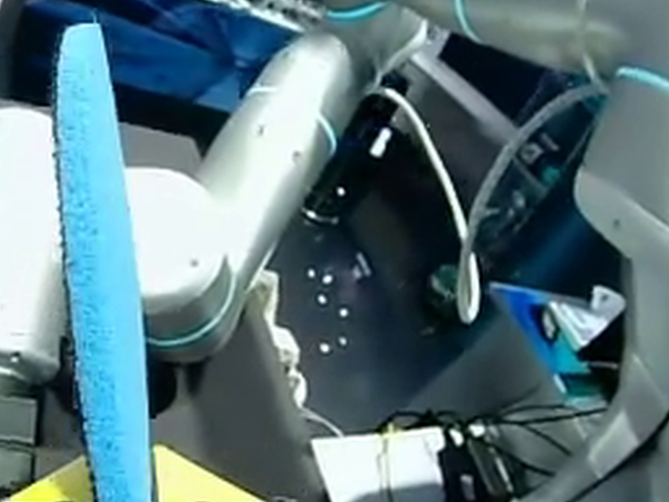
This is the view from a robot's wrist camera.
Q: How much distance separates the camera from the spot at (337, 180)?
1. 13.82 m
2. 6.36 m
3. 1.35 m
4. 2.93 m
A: 4. 2.93 m
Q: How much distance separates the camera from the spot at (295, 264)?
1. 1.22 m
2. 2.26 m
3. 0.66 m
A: 2. 2.26 m
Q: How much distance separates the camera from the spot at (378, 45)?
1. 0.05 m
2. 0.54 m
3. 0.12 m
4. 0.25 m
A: 2. 0.54 m
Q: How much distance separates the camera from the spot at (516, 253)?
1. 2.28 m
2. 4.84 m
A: 1. 2.28 m
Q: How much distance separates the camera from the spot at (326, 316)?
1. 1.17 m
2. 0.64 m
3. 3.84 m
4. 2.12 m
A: 4. 2.12 m
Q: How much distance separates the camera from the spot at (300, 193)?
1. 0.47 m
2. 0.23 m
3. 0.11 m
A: 1. 0.47 m
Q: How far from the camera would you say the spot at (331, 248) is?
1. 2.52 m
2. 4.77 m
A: 1. 2.52 m
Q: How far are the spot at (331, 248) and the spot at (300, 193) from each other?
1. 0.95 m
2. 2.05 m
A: 2. 2.05 m
